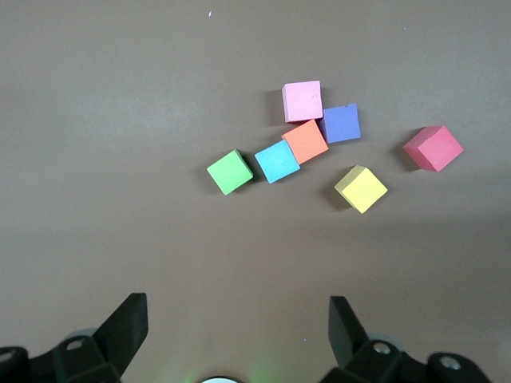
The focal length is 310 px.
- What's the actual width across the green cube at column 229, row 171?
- 0.062 meters.
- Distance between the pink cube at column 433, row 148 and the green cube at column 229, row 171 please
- 0.367 meters.
